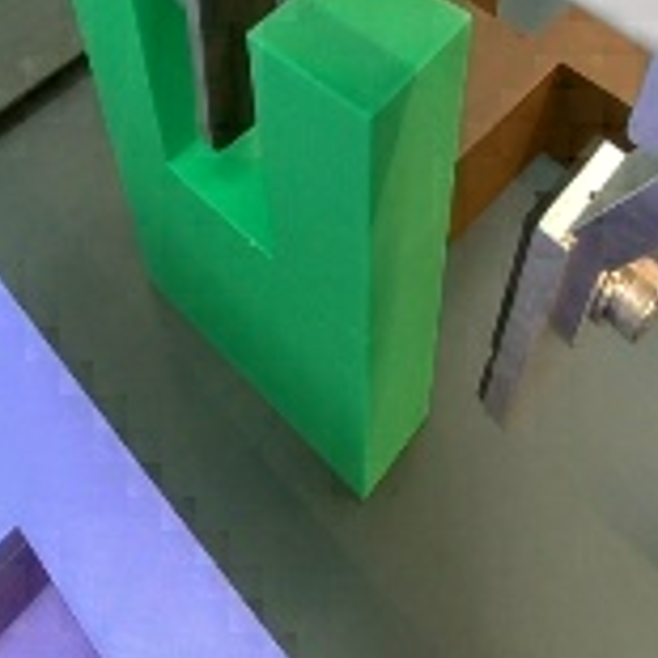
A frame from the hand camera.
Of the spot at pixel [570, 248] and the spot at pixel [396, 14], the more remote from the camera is the spot at pixel [396, 14].
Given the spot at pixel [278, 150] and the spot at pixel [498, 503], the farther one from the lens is the spot at pixel [498, 503].
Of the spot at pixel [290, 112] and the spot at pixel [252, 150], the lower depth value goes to the spot at pixel [290, 112].
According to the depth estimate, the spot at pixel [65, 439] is 0.138 m from the camera.
